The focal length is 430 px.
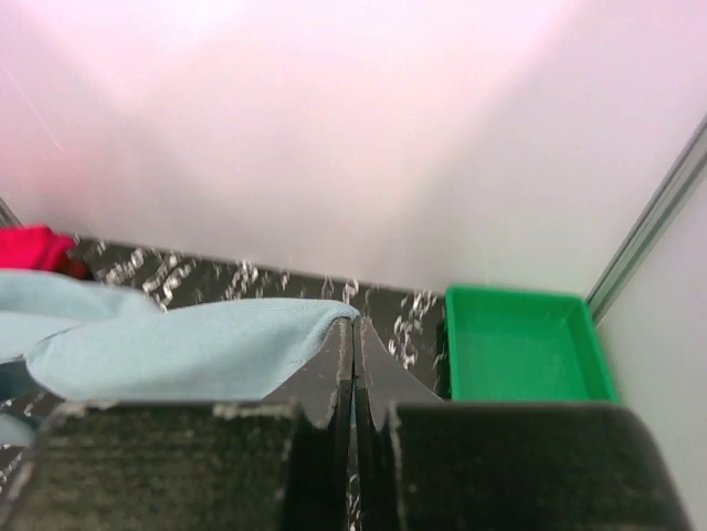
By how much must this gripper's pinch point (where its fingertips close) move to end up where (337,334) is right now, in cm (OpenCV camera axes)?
(-0.4, -0.1, -2.5)

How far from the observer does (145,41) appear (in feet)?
1.91

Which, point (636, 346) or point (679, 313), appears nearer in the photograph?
point (679, 313)

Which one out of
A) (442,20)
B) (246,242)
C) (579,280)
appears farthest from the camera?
(246,242)

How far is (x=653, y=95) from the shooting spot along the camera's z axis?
51.2 centimetres

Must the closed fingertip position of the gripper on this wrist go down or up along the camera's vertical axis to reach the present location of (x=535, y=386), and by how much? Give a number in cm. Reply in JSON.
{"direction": "down", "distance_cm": 17.3}

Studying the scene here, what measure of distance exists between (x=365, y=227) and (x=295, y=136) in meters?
0.20

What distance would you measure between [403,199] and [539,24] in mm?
299

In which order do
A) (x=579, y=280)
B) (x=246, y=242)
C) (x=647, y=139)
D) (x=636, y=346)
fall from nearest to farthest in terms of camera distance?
(x=647, y=139), (x=636, y=346), (x=579, y=280), (x=246, y=242)

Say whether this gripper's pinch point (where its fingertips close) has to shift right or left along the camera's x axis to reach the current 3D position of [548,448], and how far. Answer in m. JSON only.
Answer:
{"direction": "right", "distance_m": 0.016}

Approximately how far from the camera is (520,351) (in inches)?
29.89

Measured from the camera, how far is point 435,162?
2.080 feet

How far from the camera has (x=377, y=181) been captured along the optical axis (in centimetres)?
68.0

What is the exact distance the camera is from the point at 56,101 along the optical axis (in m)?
0.68

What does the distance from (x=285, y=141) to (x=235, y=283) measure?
0.33 meters

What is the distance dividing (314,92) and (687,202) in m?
0.52

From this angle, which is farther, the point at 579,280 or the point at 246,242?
the point at 246,242

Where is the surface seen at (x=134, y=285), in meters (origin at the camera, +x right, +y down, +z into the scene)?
(-0.440, 0.031, 0.845)

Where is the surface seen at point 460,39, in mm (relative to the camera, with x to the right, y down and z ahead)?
(121, -273, 507)

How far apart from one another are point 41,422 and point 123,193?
409mm

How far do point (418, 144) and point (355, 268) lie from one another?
0.973ft

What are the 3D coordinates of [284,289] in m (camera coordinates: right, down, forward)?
(-0.144, 0.037, 0.848)

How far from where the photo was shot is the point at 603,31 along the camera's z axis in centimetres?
47.4

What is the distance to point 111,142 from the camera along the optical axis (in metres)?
0.72

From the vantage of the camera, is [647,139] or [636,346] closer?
[647,139]

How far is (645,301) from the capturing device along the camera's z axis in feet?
2.08

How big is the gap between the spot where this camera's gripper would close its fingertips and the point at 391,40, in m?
0.48
